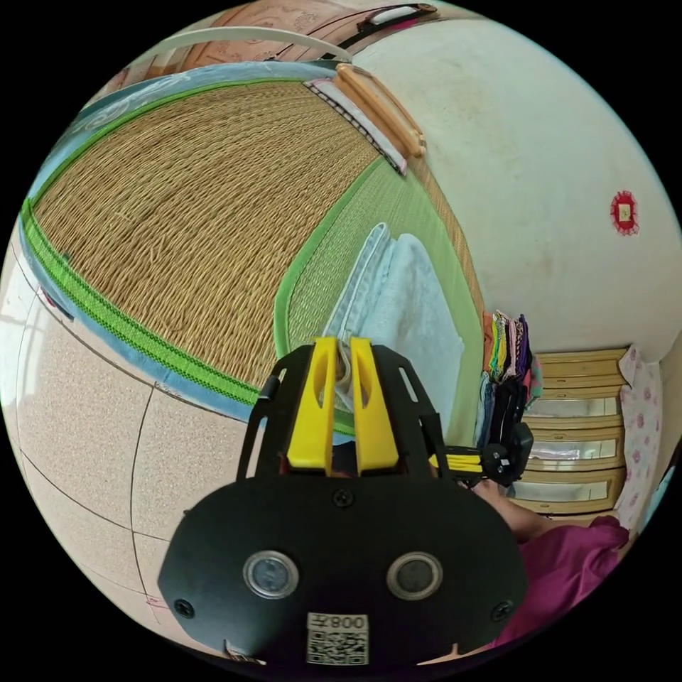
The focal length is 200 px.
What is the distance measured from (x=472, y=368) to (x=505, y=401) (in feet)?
1.836

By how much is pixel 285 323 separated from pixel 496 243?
1945mm

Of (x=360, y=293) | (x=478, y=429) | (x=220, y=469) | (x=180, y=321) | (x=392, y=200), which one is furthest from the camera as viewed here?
(x=478, y=429)

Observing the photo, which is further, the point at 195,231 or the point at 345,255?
the point at 345,255

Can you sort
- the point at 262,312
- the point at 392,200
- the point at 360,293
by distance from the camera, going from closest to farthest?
the point at 262,312 → the point at 360,293 → the point at 392,200

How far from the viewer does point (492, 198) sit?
1006mm

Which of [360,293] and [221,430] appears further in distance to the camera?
[221,430]

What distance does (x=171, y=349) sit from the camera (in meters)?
0.185

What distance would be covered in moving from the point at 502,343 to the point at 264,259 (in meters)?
2.010

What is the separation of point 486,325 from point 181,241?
217.1 cm

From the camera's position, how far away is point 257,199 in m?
0.265

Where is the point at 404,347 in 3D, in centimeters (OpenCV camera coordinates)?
(13.4, 0.0, 43.4)

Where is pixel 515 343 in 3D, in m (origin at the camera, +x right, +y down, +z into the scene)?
(1.575, -0.038, 1.449)

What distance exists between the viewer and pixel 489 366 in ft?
5.109

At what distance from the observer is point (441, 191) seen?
1.144 meters

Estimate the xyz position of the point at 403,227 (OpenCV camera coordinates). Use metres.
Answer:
(0.214, -0.432, 0.631)

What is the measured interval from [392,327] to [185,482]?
1.385 metres

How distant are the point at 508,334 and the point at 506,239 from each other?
864mm

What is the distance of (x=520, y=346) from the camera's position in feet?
4.658

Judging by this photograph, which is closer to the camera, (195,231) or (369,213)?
(195,231)

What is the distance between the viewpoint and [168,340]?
18.3 cm

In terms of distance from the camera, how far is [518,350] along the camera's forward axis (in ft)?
4.672

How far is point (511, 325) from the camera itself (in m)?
1.512
